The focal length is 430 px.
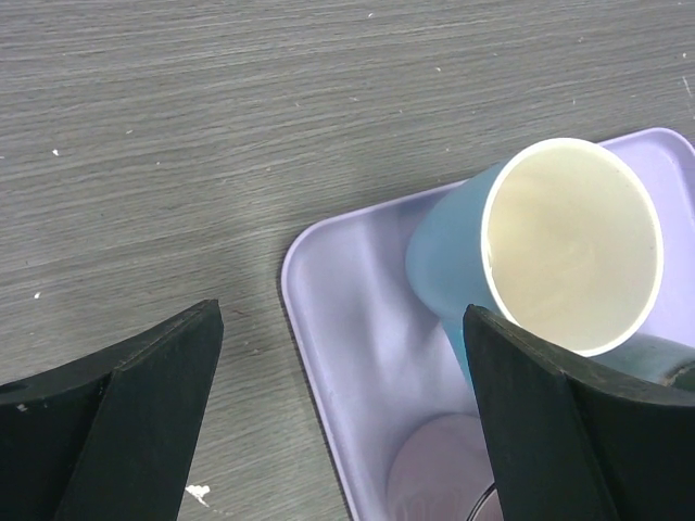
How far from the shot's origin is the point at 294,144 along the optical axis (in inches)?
9.61

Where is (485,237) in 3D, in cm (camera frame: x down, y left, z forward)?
(-0.9, -4.9, 15.0)

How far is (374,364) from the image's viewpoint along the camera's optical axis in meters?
0.243

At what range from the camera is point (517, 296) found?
231 millimetres

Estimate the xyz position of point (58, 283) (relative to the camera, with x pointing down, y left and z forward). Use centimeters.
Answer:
(1.1, 14.4, 20.9)

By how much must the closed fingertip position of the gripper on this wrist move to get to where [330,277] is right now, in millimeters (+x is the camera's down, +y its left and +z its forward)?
(-8, 7, 91)

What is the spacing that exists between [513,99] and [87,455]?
298 millimetres

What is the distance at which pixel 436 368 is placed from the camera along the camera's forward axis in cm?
25.1

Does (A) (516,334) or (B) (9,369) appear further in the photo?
(B) (9,369)

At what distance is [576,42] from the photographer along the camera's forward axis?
0.299 meters

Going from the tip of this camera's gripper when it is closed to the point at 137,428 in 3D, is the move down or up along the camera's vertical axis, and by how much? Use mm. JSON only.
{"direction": "down", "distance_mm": 18}

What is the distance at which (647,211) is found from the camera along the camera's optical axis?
0.551ft

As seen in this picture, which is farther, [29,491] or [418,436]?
[418,436]

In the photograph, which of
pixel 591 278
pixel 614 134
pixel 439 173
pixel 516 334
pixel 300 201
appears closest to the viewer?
pixel 516 334

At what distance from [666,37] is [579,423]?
374mm

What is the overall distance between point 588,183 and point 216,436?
0.707 ft

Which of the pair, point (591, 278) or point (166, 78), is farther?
point (166, 78)

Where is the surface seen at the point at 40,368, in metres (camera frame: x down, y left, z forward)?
(0.052, 0.149, 0.204)

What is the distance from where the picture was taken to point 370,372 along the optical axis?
242 mm

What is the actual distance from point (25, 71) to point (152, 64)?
0.061m

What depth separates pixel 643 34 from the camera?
12.39 inches

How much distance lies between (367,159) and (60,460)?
21.8 centimetres

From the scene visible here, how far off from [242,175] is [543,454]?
0.651ft

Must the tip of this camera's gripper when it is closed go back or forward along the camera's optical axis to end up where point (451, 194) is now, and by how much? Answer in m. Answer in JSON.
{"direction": "forward", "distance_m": 0.049}

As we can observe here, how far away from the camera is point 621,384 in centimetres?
7.8

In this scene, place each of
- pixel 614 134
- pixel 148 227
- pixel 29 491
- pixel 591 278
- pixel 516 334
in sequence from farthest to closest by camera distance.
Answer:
pixel 614 134, pixel 148 227, pixel 591 278, pixel 516 334, pixel 29 491

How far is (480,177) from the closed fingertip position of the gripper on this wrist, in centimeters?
8.0
